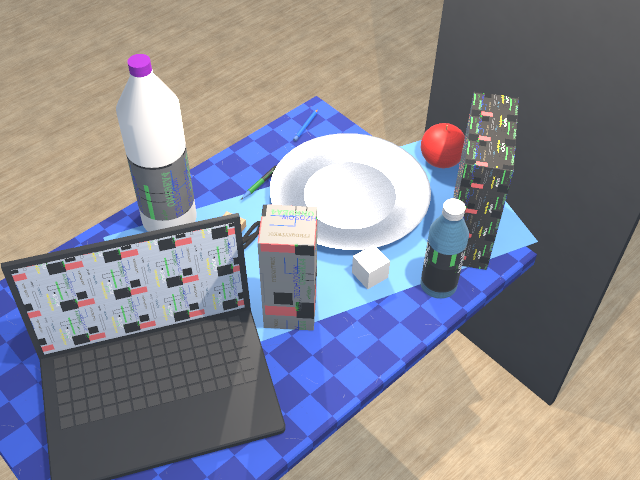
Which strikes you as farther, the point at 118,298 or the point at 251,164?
the point at 251,164

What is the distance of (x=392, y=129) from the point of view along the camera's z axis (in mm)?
2820

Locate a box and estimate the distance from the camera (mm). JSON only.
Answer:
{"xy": [486, 171], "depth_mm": 1101}

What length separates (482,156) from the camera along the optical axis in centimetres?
110.7

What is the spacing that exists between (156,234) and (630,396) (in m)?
1.575

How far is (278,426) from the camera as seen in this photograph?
106.8 cm

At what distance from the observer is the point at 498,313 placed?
82.23 inches

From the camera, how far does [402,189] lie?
135.4cm

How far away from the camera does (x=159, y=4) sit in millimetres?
3287

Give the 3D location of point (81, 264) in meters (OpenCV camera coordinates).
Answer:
(-0.304, 0.031, 1.037)

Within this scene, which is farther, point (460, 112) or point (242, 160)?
point (460, 112)

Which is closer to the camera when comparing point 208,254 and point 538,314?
point 208,254

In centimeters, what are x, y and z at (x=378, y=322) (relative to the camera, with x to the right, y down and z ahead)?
(8.6, 12.1, 119.1)

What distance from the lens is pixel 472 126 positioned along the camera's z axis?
1146mm

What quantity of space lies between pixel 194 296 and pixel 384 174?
1.383 feet

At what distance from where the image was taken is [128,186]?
2.629m

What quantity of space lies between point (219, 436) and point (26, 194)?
1788 millimetres

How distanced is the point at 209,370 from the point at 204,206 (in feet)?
1.051
